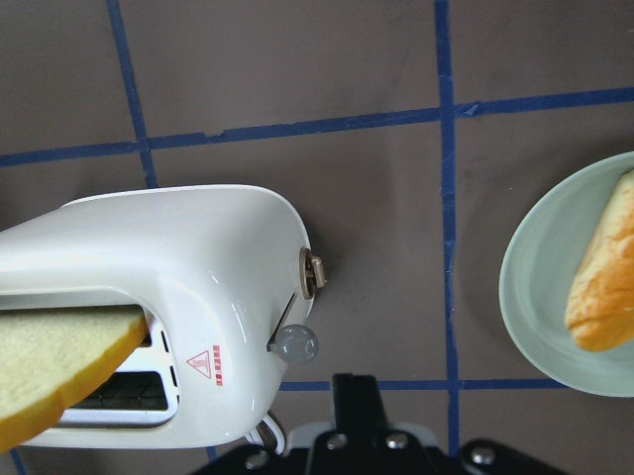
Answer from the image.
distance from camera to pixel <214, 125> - 14.4in.
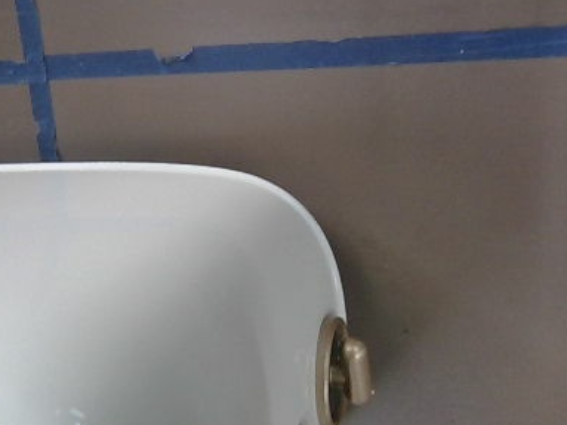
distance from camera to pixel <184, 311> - 6.6in.
